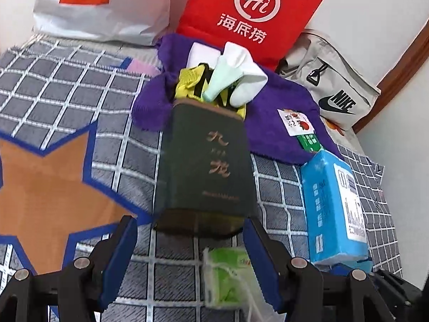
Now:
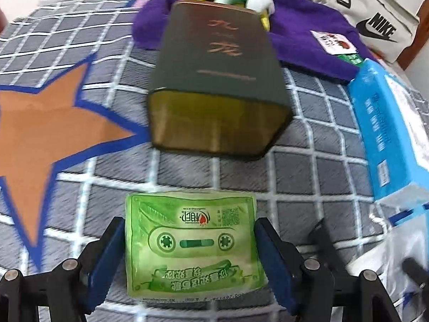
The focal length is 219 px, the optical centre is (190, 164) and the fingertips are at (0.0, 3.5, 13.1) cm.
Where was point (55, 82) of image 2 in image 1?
[59, 148]
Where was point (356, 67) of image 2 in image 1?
[311, 155]
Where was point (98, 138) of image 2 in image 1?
[108, 218]
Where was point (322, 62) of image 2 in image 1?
[283, 154]
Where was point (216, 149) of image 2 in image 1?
[196, 230]
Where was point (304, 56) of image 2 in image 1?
[269, 148]
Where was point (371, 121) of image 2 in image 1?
[315, 201]
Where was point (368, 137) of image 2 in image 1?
[311, 213]
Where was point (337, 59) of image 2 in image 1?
[296, 145]
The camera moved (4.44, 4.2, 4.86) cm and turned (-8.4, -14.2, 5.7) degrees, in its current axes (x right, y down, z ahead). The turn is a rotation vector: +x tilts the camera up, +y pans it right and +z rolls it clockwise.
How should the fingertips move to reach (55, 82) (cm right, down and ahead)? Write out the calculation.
Same point in image 1: (59, 148)
Lens distortion: too large to triangulate
Estimated depth ≈ 16.8 cm
Right of the camera ≈ -12.9 cm
Down from the camera ≈ -7.9 cm
Offset = (right, down, depth) - fingertips = (-12.9, -7.9, 16.8) - (0.0, 3.5, 13.1) = (-12.9, -11.4, 3.7) cm
Between the fingers? no
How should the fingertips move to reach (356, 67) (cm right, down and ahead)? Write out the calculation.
Same point in image 1: (311, 155)
Lens distortion: too large to triangulate
Estimated depth ≈ 19.0 cm
Right of the camera ≈ 20.4 cm
Down from the camera ≈ -11.9 cm
Offset = (right, down, depth) - fingertips = (20.4, -11.9, 19.0) - (0.0, 3.5, 13.1) = (20.4, -15.4, 5.9) cm
Between the fingers? no
